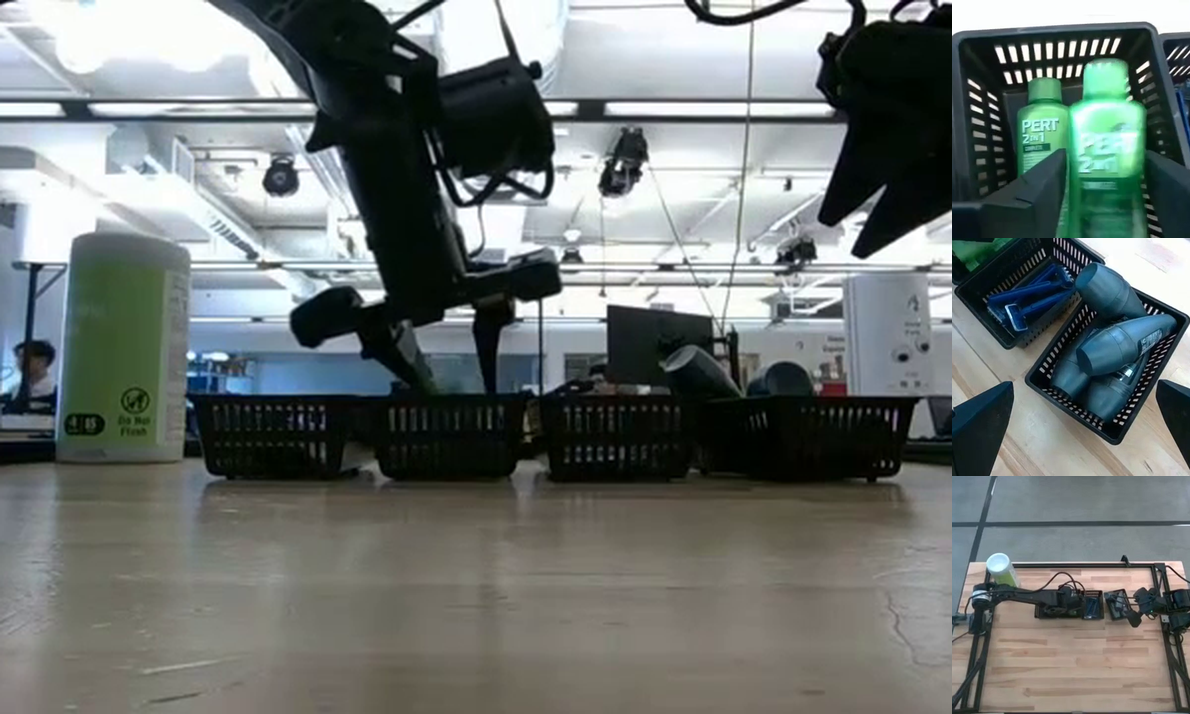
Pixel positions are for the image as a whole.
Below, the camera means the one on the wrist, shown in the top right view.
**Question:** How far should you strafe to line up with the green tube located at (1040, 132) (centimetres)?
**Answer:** left: 4 cm

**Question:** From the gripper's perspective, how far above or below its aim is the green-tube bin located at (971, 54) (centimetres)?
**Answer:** up: 5 cm

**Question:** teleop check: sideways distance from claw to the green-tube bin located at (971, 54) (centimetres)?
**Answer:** left: 7 cm

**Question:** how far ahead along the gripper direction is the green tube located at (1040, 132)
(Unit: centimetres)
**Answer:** 3 cm

